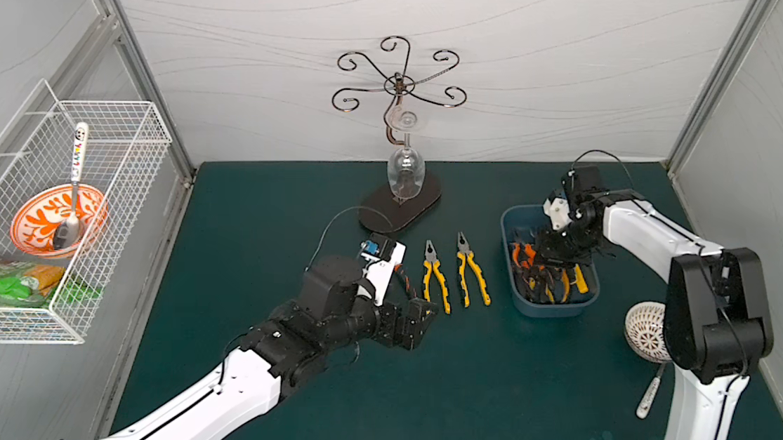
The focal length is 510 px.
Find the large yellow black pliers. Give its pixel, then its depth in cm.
(465, 255), 106.2 cm
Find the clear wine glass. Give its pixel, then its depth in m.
(406, 171), 0.994 m
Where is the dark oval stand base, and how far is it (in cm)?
(378, 211), 112.6 cm
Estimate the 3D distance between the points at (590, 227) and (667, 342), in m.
0.233
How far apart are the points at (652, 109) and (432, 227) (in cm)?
57.1
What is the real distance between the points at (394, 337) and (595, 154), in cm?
44.8
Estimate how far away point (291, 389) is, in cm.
58.2
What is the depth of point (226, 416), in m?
0.497
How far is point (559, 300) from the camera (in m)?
0.992
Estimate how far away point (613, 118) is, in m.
1.199
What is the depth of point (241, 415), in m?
0.523
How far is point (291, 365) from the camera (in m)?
0.561
